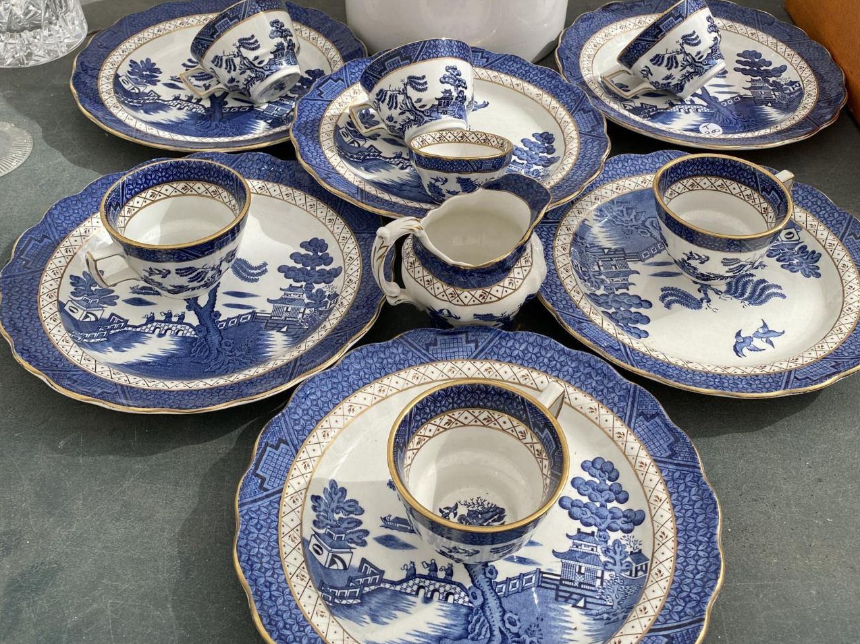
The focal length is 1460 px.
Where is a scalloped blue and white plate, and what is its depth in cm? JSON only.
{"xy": [500, 612], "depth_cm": 80.8}
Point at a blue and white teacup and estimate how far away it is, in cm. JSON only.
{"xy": [478, 466], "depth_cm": 84.4}
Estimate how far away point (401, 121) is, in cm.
105.6
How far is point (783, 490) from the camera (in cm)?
88.3
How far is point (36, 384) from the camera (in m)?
0.926
